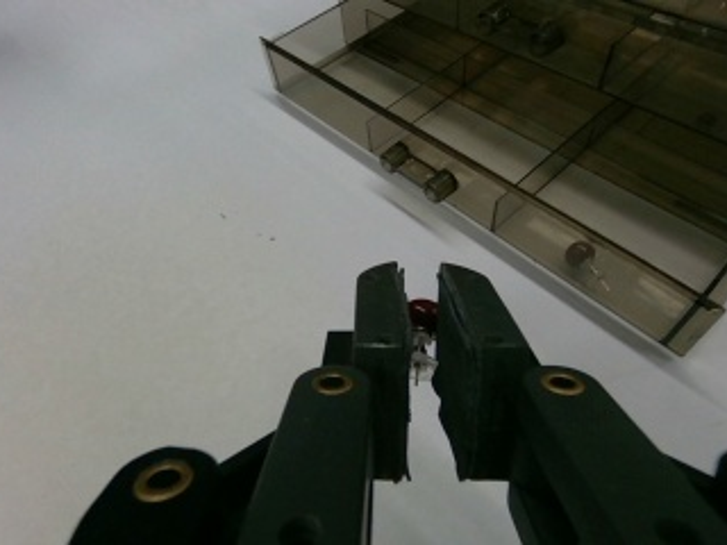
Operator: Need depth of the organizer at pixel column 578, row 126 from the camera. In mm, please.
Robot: 210
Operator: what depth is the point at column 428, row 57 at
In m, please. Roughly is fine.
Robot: 0.26
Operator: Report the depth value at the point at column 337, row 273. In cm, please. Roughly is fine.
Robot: 20
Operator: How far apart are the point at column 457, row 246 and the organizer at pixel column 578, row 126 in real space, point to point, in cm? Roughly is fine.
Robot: 8
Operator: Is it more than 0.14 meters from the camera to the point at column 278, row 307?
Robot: yes
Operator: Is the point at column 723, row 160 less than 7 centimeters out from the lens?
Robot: no
